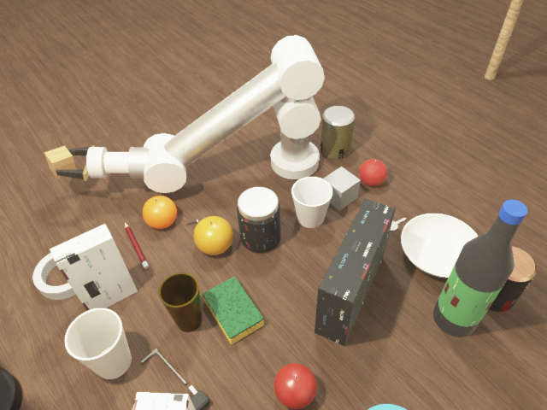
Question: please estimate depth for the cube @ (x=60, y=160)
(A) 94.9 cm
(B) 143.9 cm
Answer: (A)

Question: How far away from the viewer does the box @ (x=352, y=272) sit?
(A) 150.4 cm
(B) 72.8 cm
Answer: (B)

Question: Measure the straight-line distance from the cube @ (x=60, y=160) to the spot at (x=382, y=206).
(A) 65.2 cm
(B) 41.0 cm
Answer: (A)

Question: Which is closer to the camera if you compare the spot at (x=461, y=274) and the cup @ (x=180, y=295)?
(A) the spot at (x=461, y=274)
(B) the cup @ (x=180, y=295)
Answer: (A)

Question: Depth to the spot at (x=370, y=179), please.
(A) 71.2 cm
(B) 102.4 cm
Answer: (B)

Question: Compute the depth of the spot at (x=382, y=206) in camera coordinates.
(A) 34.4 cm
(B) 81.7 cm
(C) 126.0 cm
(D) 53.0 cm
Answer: (B)

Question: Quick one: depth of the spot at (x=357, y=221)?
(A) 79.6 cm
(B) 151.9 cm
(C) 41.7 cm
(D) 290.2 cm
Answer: (A)

